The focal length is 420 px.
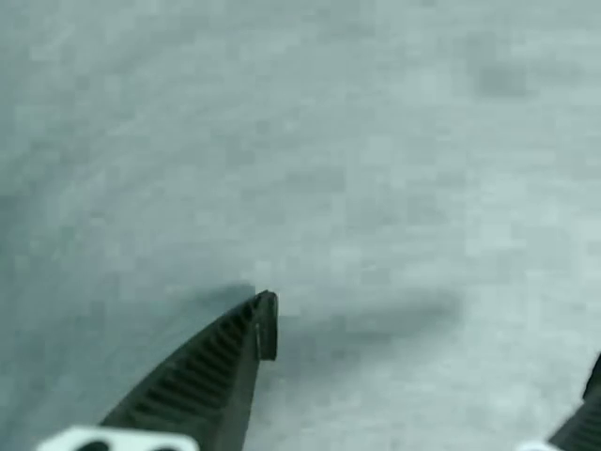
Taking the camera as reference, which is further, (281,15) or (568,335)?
(568,335)

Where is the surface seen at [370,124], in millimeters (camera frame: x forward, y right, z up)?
(126, 18, 30)

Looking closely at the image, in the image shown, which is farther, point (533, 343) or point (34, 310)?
point (533, 343)

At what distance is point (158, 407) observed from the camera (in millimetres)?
82

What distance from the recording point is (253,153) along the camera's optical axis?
0.396 feet

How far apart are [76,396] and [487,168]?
0.14 meters

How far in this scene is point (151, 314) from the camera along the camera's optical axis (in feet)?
0.39

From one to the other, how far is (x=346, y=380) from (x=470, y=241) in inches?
2.26

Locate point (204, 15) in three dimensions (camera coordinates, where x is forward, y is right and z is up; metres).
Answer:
(0.115, -0.029, 0.057)

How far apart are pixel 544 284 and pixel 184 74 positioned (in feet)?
0.42

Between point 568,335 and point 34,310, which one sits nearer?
point 34,310

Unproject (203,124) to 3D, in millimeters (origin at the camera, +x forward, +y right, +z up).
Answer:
(117, -30, 28)

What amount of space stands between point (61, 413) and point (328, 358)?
0.08 m

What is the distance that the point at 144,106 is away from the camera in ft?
0.37

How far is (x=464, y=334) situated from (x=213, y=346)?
0.08 m

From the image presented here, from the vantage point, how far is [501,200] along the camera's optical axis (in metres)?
0.13

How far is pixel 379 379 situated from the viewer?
130 mm

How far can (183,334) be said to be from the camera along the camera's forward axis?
0.397 feet

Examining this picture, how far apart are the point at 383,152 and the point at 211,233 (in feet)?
0.18

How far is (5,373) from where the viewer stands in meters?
0.11

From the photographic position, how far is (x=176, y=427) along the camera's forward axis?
3.08 inches
